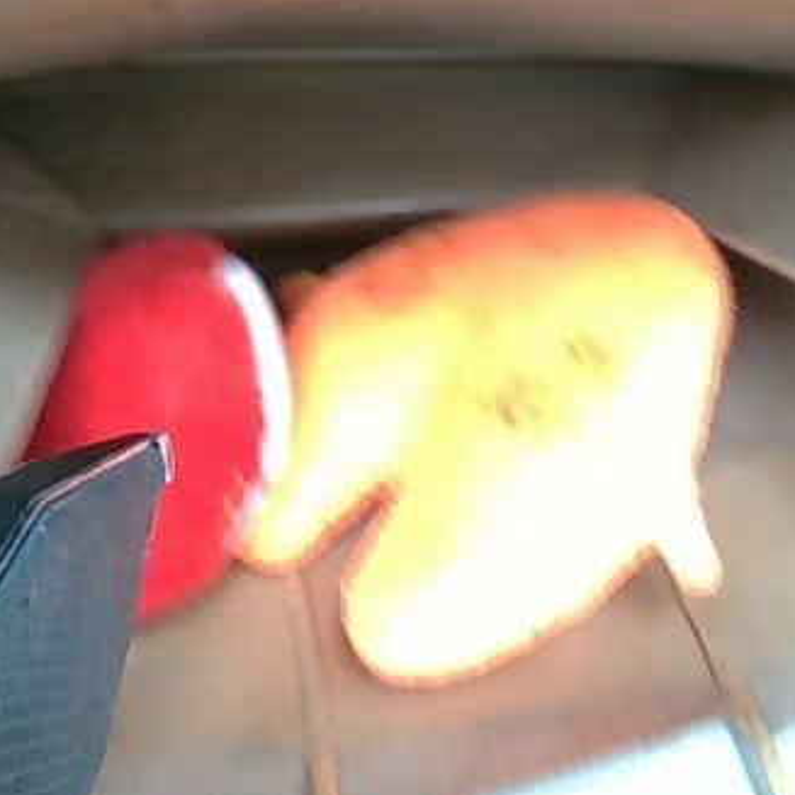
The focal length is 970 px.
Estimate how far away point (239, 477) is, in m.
0.173
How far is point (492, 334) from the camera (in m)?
0.180
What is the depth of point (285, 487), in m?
0.180
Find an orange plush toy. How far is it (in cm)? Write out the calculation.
Pixel: (506, 426)
Edges: (474, 671), (499, 212)
Span in pixels = √((499 − 474)² + (671 − 212)²) = 460 px
Real span ≈ 9.0 cm
Distance = focal length × real span ÷ span in pixels = 970 × 9.0 ÷ 460 = 19.0 cm
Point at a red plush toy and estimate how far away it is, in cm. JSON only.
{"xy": [166, 402], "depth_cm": 17.2}
